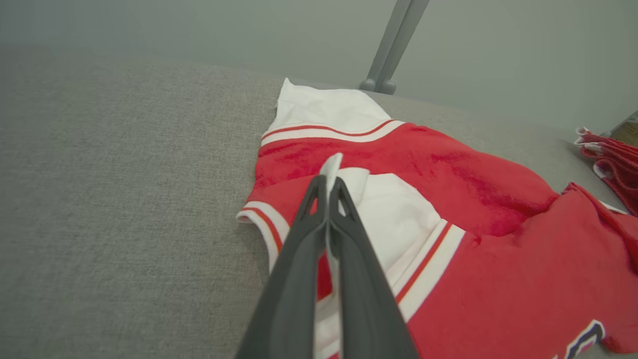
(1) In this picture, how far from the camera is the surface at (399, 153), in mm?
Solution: Close to 201 millimeters.
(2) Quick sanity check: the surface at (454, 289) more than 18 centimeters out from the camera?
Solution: nope
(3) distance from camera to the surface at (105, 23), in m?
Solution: That's 0.395 meters.
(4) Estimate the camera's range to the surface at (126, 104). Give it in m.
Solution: It's roughly 0.179 meters from the lens.
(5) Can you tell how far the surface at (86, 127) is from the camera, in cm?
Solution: That's 15.9 centimeters.
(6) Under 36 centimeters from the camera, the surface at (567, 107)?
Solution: nope
